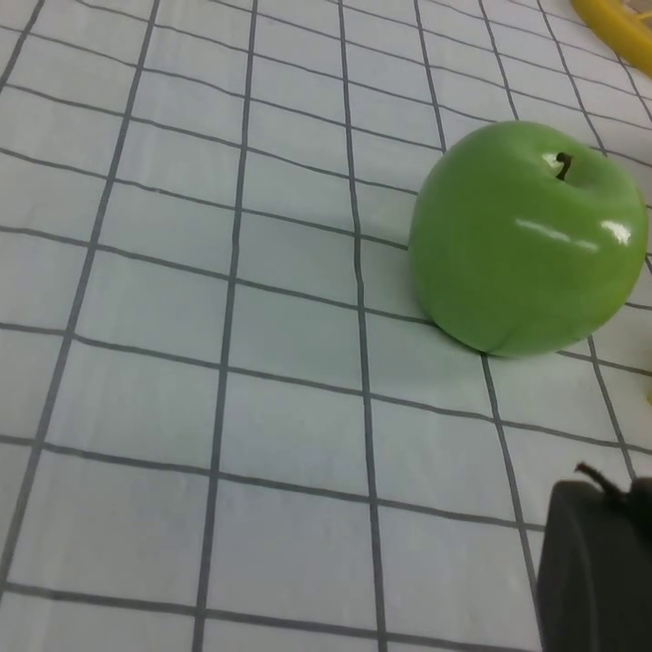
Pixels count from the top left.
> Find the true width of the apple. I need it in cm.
7.6 cm
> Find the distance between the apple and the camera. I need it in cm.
25.4 cm
